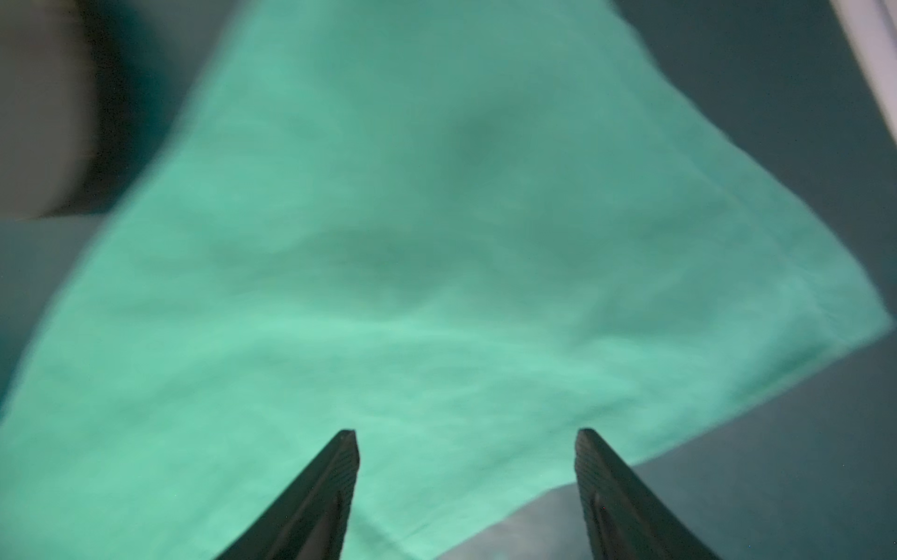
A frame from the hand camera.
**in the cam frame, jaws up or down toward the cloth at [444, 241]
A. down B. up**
B

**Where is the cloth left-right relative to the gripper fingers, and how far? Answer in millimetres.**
Left by 4 mm

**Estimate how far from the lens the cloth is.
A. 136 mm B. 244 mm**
A

